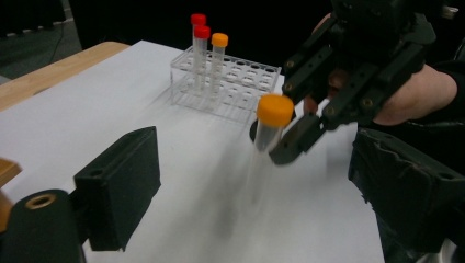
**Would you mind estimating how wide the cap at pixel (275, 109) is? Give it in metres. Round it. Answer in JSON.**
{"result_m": 0.02}

